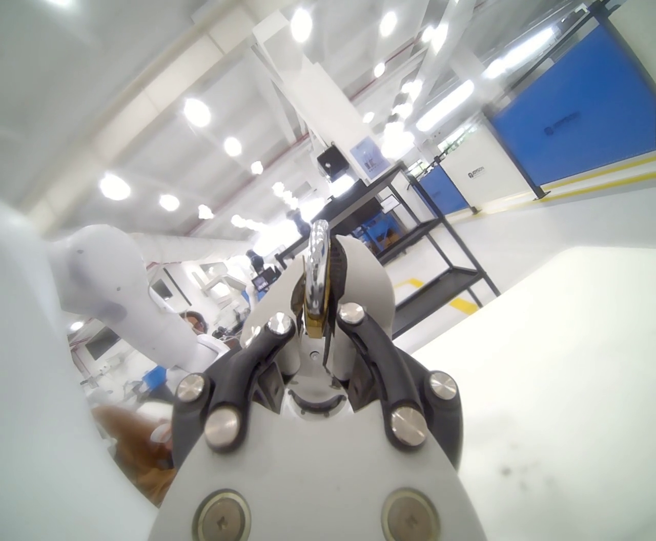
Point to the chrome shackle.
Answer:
[318,247]

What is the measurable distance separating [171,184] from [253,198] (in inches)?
81.33

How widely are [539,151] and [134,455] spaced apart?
378.8 cm

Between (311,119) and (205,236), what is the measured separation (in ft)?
14.01

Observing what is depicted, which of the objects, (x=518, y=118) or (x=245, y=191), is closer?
(x=518, y=118)

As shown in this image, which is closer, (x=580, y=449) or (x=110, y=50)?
(x=580, y=449)

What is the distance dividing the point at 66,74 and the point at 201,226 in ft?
12.40

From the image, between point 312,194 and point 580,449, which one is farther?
point 312,194

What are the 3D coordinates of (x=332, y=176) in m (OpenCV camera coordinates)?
(0.094, -0.985, 2.942)

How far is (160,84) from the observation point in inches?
111.35

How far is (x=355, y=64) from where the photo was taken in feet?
13.93

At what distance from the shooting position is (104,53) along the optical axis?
93.85 inches

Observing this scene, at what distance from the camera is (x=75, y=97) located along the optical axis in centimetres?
253.6

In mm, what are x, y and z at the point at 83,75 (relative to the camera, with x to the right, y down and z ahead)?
(-2634, -2008, 2416)

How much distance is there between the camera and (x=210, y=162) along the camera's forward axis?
4.42 metres

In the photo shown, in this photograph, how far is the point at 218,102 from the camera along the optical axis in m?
3.51

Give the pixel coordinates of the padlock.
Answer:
[312,315]

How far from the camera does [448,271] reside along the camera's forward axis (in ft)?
4.70

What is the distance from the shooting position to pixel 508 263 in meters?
2.02
